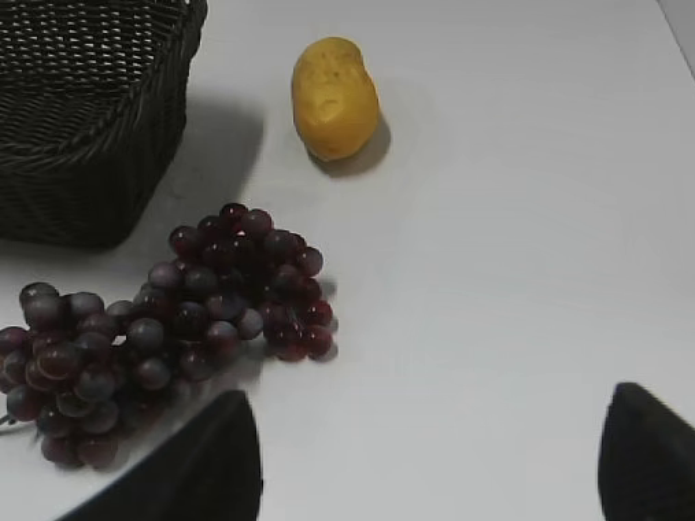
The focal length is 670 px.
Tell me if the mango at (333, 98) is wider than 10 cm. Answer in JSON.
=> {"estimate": false}
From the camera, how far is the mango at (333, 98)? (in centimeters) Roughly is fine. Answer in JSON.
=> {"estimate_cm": 44}
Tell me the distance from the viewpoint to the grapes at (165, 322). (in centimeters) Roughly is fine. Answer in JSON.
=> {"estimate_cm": 31}
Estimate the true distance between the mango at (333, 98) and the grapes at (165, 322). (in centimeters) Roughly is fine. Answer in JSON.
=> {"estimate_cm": 20}
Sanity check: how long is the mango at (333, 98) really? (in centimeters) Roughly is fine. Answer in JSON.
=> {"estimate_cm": 9}
